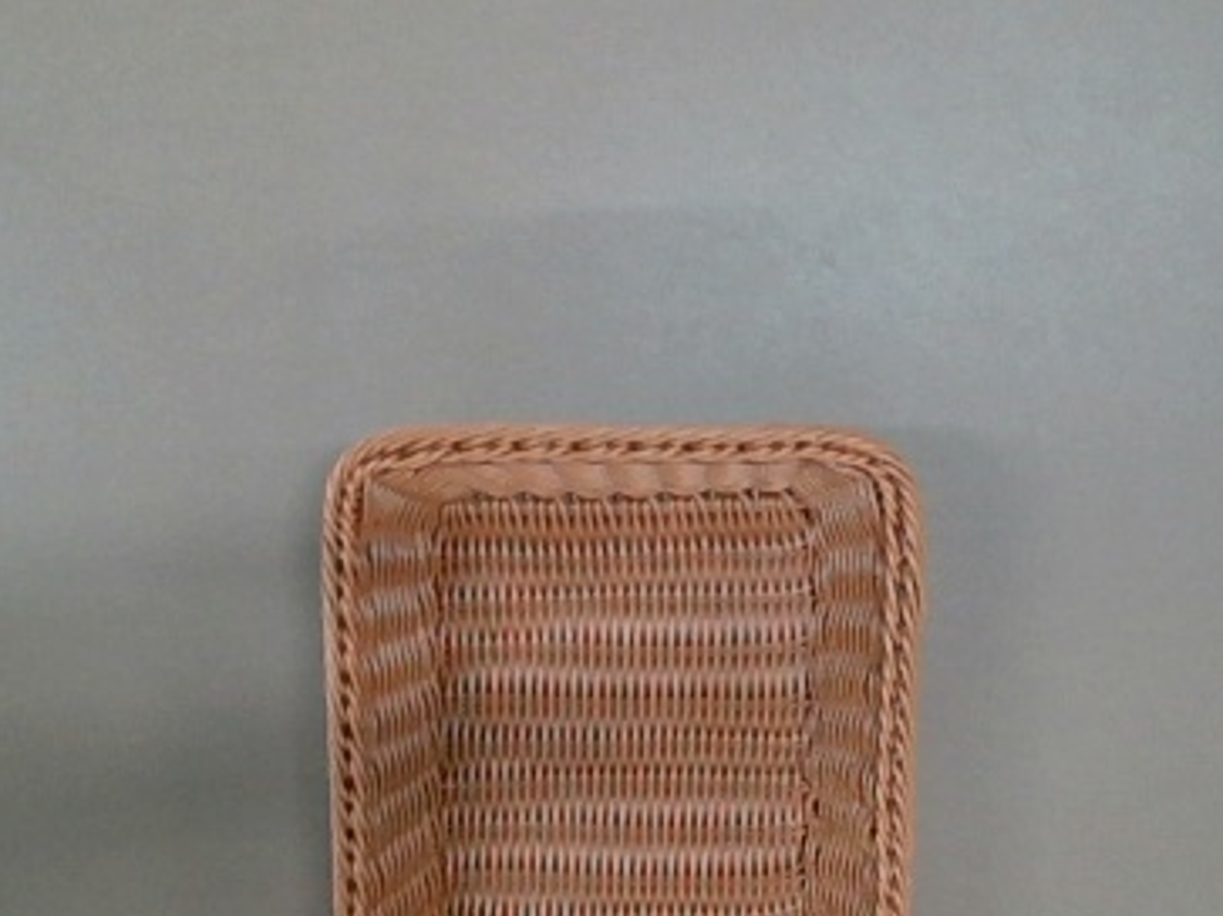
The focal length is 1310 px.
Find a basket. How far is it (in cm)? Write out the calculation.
Location: (624, 648)
Edges: (335, 814), (907, 814)
Size in pixels = 907 - 335 = 572 px
Actual size ≈ 23.9 cm
Distance from the camera = focal length * actual size / size in pixels = 1310 * 23.9 / 572 = 54.7 cm
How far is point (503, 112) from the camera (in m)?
0.565
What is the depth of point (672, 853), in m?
0.604
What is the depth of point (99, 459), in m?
0.587
